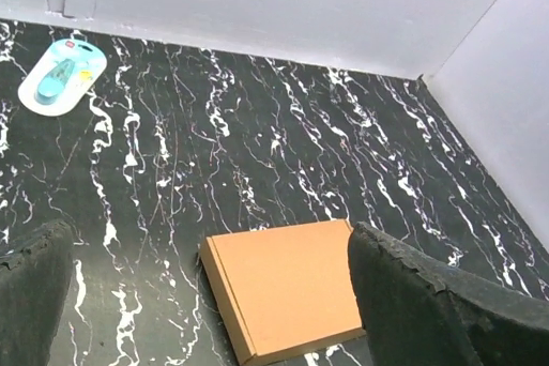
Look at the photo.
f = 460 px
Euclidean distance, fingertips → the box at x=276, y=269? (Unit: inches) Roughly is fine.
14 in.
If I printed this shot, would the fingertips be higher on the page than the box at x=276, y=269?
Yes.
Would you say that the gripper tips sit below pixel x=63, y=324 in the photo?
No.
